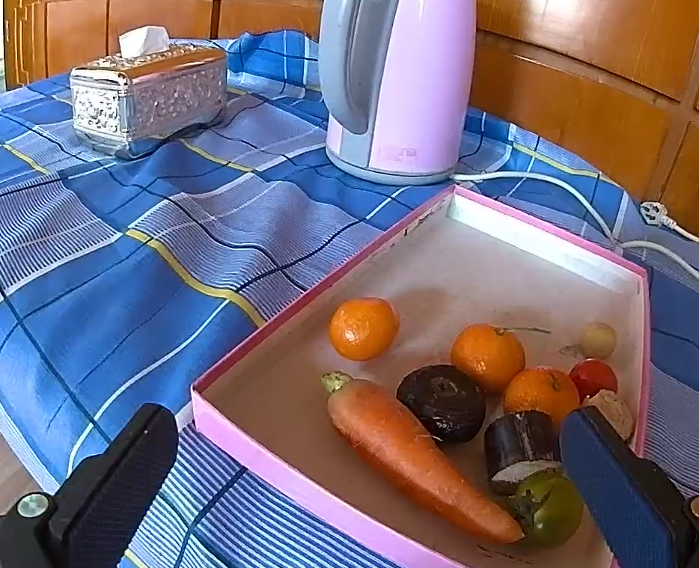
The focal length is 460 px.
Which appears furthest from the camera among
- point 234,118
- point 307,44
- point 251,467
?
point 307,44

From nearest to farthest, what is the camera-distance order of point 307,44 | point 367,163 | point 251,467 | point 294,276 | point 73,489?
point 73,489 < point 251,467 < point 294,276 < point 367,163 < point 307,44

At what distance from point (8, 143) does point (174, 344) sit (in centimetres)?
44.6

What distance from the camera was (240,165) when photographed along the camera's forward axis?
438mm

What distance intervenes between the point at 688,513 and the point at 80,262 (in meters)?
0.338

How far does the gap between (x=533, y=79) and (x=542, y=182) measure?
141 mm

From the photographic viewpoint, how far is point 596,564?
154mm

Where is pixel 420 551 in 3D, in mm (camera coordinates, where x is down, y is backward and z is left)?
(91, -136, -23)

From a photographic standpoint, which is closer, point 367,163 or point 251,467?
point 251,467

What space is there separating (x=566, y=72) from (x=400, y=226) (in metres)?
0.369

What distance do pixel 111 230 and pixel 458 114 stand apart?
1.093ft

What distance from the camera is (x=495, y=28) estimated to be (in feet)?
1.659

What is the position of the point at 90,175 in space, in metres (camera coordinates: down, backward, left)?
(-0.104, -0.391, 0.255)

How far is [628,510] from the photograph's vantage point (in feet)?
0.232

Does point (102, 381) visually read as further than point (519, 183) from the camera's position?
No

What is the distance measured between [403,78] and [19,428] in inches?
15.46

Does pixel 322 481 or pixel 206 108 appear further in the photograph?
pixel 206 108

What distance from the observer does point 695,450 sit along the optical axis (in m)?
0.217

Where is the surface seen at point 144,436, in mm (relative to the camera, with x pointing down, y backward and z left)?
(33, -90, 45)

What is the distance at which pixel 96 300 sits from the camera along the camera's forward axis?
251mm

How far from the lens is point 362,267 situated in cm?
28.5

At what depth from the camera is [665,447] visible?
21.5 centimetres

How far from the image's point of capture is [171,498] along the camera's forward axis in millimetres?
172
